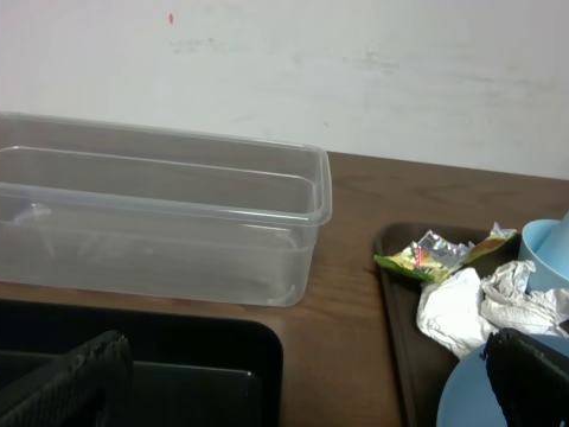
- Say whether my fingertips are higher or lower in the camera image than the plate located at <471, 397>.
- higher
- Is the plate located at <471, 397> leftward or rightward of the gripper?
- right
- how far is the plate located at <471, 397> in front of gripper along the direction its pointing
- about 9.4 centimeters
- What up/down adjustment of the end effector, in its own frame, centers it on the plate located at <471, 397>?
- down by 13.7 centimeters
